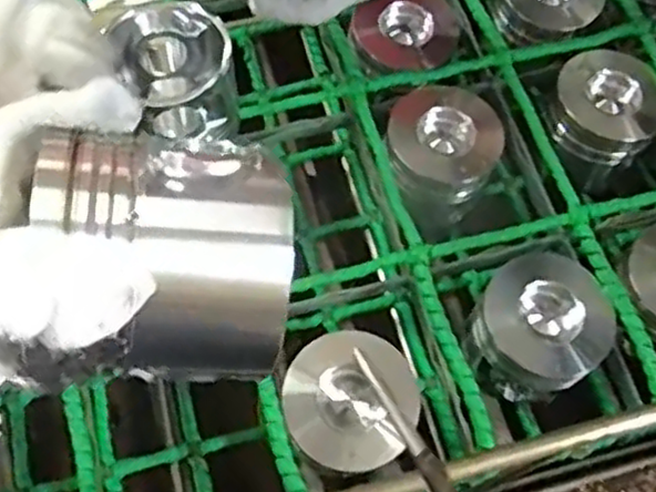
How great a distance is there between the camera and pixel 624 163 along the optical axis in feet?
2.17

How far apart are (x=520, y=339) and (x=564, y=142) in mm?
200

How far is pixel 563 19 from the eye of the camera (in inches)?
27.31

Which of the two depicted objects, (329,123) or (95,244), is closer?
(95,244)

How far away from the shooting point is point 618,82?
2.127ft

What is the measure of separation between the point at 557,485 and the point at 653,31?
392 millimetres

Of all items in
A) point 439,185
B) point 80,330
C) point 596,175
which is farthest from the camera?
point 596,175

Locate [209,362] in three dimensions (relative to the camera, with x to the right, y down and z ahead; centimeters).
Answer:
(-4.4, 4.4, 28.7)

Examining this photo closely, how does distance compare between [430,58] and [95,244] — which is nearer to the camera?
[95,244]

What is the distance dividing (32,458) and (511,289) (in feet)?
1.27

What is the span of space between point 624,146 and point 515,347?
0.20m

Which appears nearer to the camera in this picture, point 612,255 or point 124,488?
point 124,488

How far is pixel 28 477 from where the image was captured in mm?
585

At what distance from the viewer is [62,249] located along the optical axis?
24.1 centimetres

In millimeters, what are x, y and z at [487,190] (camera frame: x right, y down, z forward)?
(146, -52, 705)

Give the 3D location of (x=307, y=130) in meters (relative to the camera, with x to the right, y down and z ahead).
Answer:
(-0.018, -0.100, 0.658)

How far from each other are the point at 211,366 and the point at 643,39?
21.44 inches

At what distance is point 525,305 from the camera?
1.904 feet

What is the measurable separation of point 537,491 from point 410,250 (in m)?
0.20

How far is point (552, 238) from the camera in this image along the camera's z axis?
0.62 metres

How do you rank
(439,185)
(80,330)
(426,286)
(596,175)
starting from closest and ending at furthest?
(80,330) → (426,286) → (439,185) → (596,175)

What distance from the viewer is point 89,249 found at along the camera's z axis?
245mm

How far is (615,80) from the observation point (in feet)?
2.13
